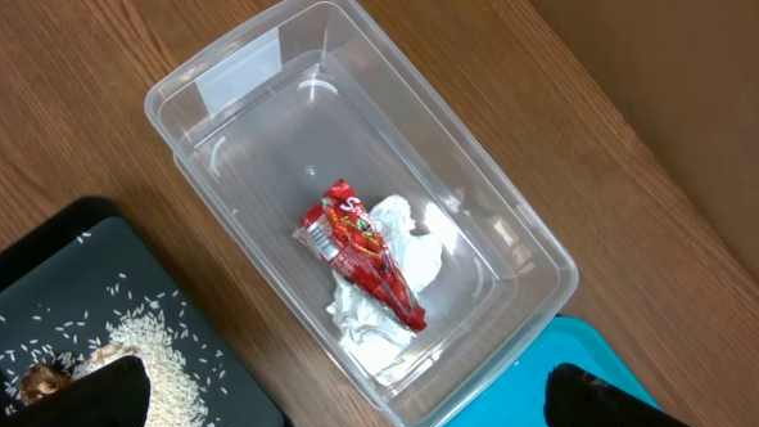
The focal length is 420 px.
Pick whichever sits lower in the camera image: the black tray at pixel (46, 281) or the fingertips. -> In the camera image, the fingertips appear lower than the black tray at pixel (46, 281).
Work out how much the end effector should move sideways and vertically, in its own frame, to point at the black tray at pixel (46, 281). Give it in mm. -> The in-plane displacement from the gripper axis to the black tray at pixel (46, 281) amounts to 263 millimeters to the left and 122 millimeters down.
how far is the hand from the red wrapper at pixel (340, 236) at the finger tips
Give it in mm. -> The Euclidean distance from the gripper fingertips to the red wrapper at pixel (340, 236) is 244 millimeters.
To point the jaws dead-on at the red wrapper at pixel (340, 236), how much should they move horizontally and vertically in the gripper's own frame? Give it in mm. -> The in-plane displacement from the gripper axis to the red wrapper at pixel (340, 236) amounts to 7 millimeters to the left and 78 millimeters down.
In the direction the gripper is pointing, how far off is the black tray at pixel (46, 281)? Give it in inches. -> The axial distance from the jaws to the black tray at pixel (46, 281) is 9 inches.
